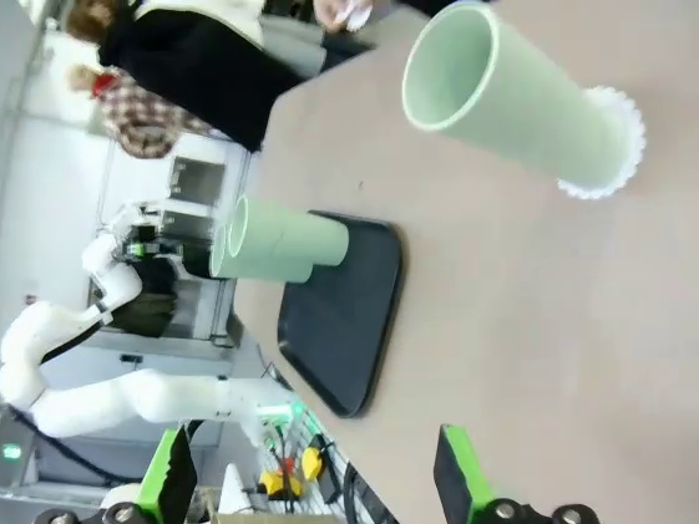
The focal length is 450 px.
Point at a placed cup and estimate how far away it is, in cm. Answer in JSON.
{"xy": [266, 229], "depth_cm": 58.2}
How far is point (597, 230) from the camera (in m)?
0.284
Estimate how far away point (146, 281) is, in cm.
417.8
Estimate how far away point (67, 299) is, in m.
4.082
